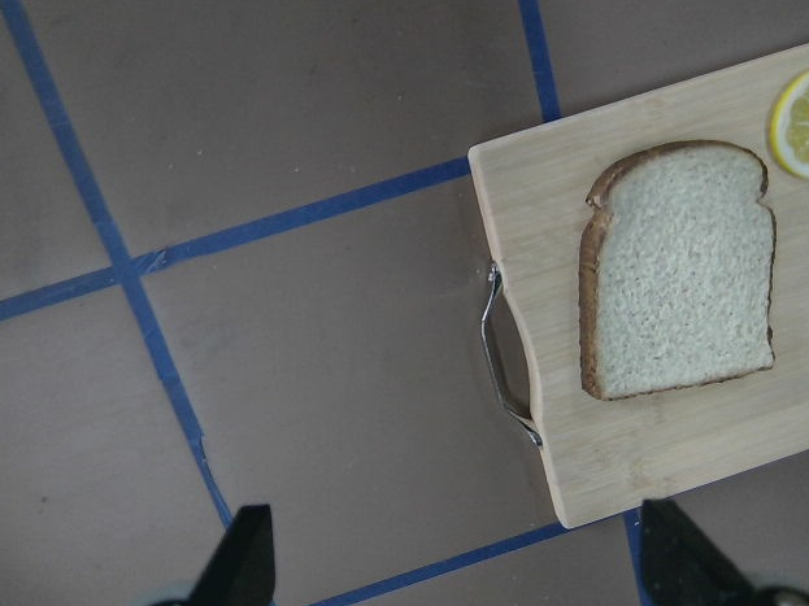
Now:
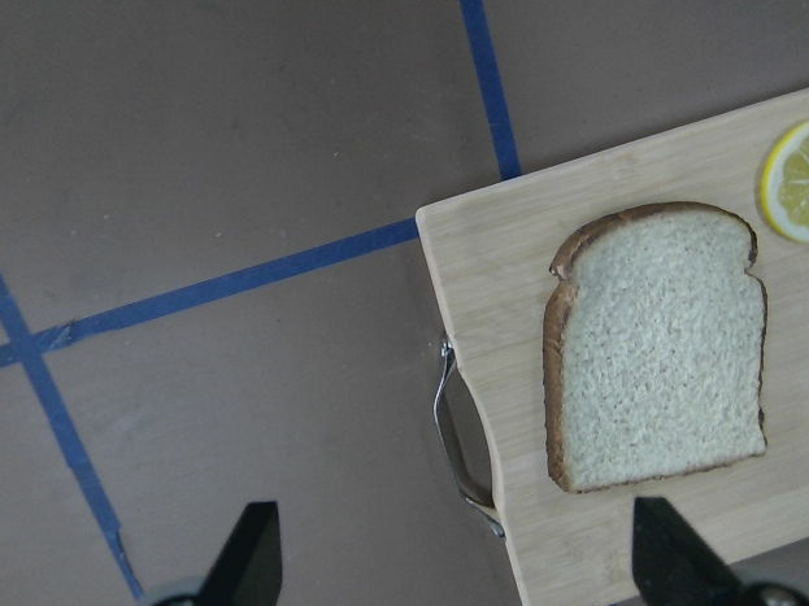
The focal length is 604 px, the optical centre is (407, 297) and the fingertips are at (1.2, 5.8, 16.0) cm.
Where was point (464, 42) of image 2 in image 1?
out of view
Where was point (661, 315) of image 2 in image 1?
[683, 241]
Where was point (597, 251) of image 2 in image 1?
[629, 182]
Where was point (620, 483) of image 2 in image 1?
[645, 392]
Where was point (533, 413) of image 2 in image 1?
[569, 331]
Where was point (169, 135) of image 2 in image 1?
[255, 80]
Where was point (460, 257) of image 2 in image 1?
[508, 189]
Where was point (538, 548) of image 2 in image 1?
[571, 454]
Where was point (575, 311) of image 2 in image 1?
[609, 236]
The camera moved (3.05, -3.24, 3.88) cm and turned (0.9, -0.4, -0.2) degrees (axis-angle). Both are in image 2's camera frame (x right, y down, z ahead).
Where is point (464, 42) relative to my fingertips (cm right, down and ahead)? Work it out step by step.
Match in image 1: out of view, so can't triangulate
Estimated depth ~ 26.5 cm
Right of the camera = (x - centre x) * depth / focal length = (464 - 407) * 26.5 / 604 = 2.5 cm
Down from the camera = (y - centre y) * depth / focal length = (42 - 297) * 26.5 / 604 = -11.2 cm
From the fingertips = (right, down, depth) - fingertips = (2.5, -11.2, 26.5) - (1.2, 5.8, 16.0) = (1.3, -17.0, 10.5) cm
Is that point where the fingertips would close? no
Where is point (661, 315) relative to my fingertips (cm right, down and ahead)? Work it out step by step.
Match in image 1: (683, 241)
Lens distortion: small
Corrected for the turn = (683, 241) rotated by (-0.9, 0.4, 0.2) degrees = (688, 251)
Shift in y = 251 - 315 = -64 px
Pixels from centre = 251 - 297 = -46 px
Depth = (focal length * move down - pixels from centre * move ahead) / shift = (604 * (-3.24) - (-46) * 3.88) / (-64) = (-1956.96 - (-178.48)) / (-64) = -1778.48 / (-64) = 27.8 cm
Right of the camera = (x - centre x) * depth / focal length = (661 - 407) * 27.8 / 604 = 11.7 cm
Down from the camera = (y - centre y) * depth / focal length = (315 - 297) * 27.8 / 604 = 0.8 cm
From the fingertips = (right, down, depth) - fingertips = (11.7, 0.8, 27.8) - (1.2, 5.8, 16.0) = (10.5, -5.0, 11.8) cm
Is that point where the fingertips would close? no
